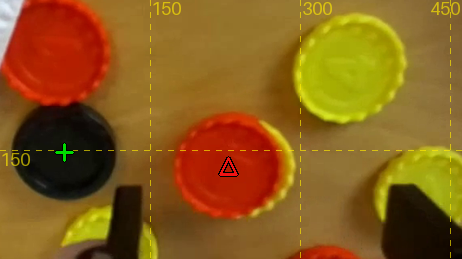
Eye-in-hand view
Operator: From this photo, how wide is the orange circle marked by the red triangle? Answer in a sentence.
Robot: The physical width of the orange circle marked by the red triangle comes out to 3.3 cm.
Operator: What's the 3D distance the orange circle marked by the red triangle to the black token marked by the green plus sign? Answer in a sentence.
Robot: Measured in 3D, the distance from the orange circle marked by the red triangle to the black token marked by the green plus sign is 5.1 cm.
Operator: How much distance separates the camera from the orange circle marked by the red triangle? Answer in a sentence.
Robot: The z-distance from the camera to the orange circle marked by the red triangle is 18.3 cm.
